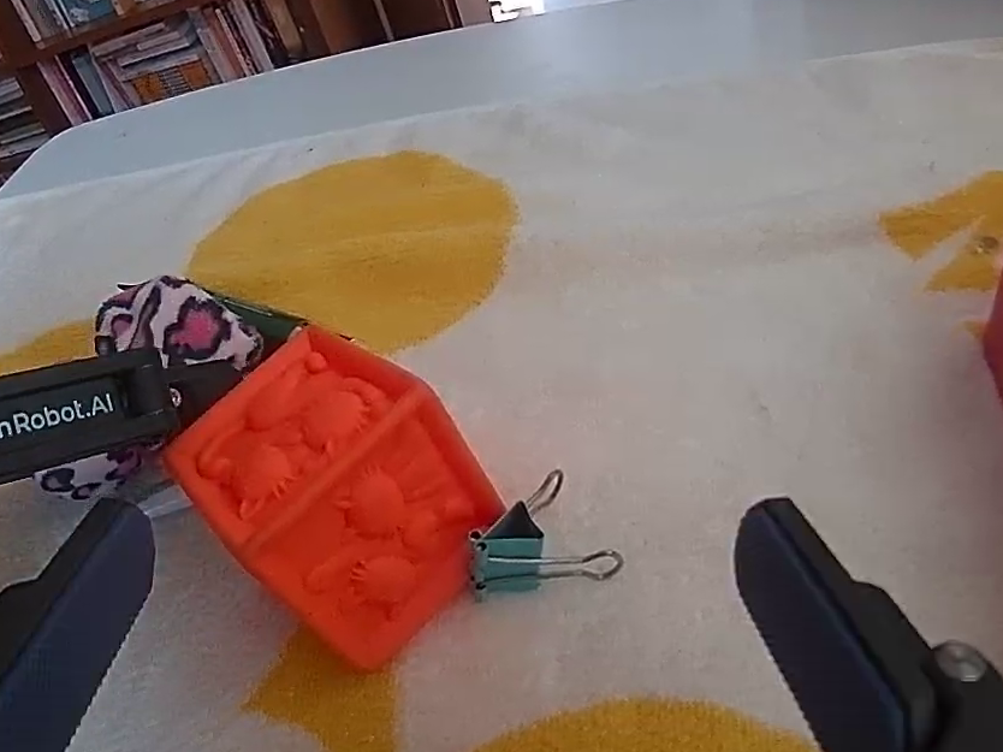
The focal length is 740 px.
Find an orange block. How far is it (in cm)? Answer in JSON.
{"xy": [338, 490], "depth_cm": 14.6}
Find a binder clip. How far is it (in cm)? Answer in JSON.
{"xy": [515, 554], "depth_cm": 16.1}
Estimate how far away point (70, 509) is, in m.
0.231
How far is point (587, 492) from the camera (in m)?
0.186
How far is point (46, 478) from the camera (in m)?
0.216
